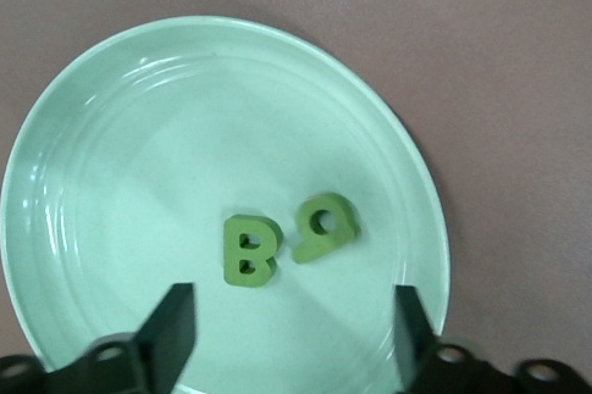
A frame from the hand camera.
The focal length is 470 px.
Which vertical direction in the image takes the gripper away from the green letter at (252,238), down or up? Down.
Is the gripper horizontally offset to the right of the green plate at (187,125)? Yep.
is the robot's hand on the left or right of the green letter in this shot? Right.
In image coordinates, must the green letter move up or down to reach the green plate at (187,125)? Up.
